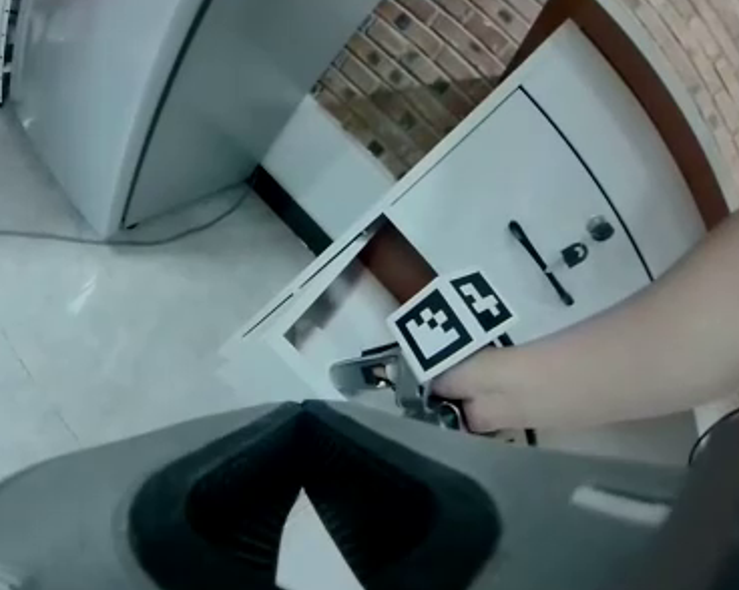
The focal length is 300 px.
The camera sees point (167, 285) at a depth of 570mm.
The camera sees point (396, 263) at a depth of 488mm.
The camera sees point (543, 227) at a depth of 298mm.
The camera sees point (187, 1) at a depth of 207mm.
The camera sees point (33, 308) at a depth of 335mm.
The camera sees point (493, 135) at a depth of 269mm.
